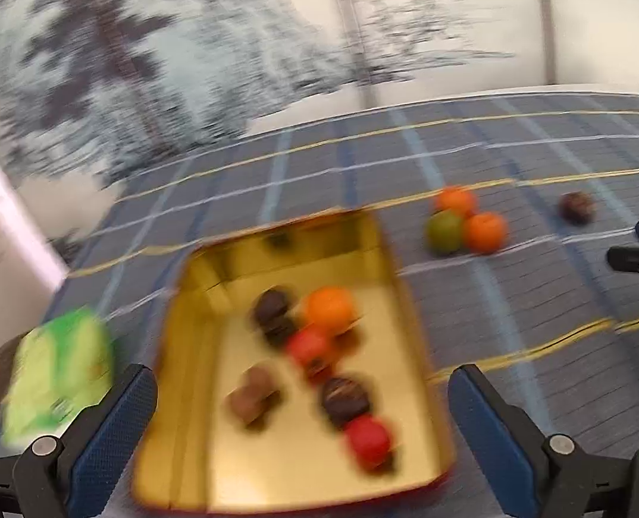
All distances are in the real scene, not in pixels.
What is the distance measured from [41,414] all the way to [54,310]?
0.247 metres

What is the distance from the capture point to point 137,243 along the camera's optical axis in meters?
0.482

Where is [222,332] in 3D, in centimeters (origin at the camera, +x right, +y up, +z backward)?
(-8.5, -6.5, -31.2)

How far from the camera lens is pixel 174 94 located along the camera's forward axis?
0.715 meters

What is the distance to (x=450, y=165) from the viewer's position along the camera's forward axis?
1.449 ft

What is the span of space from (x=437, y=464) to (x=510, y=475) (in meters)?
0.145

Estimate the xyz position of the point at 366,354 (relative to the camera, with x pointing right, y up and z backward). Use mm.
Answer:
(35, -71, -264)

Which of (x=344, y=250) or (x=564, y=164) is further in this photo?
(x=564, y=164)

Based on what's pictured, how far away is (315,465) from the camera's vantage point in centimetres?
20.7

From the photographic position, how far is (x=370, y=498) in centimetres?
14.1

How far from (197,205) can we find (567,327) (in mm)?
487

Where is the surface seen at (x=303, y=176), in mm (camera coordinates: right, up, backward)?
(-22, 117, -507)

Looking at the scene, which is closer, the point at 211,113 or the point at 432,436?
the point at 432,436

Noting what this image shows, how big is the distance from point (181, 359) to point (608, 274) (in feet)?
1.219

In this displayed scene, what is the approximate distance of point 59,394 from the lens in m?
0.226

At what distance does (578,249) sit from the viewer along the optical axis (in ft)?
0.926

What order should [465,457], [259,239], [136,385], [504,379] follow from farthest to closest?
[259,239], [504,379], [465,457], [136,385]

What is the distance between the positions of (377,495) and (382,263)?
0.688 feet

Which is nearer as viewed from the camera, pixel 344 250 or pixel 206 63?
pixel 344 250

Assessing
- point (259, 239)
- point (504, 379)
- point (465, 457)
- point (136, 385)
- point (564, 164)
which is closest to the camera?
point (136, 385)

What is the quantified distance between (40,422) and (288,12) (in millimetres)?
803

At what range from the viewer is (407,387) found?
9.24 inches

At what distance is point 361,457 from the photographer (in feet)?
0.611
